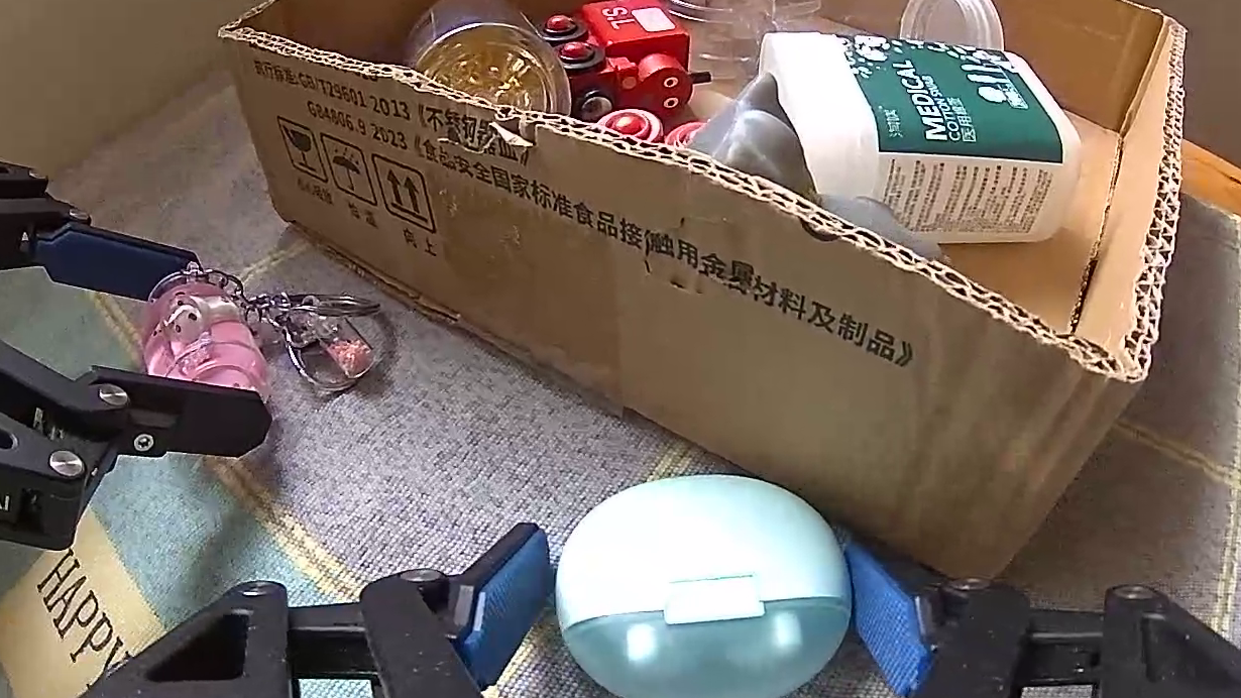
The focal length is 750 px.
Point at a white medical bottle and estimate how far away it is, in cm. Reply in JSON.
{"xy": [936, 133], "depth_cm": 17.7}
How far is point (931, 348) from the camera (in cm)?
11.8
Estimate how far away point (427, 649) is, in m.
0.08
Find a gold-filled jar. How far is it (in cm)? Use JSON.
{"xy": [485, 68], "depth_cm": 19.6}
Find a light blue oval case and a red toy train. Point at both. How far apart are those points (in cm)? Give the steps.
Light blue oval case: at (704, 592), depth ≈ 12.2 cm
Red toy train: at (622, 51), depth ≈ 22.8 cm
Difference across the image ≈ 14.3 cm
Depth difference = 22.8 - 12.2 = 10.6 cm
Distance = sqrt(difference across the image^2 + depth difference^2) = sqrt(14.3^2 + 10.6^2) = 17.8 cm
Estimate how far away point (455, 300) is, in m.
0.19
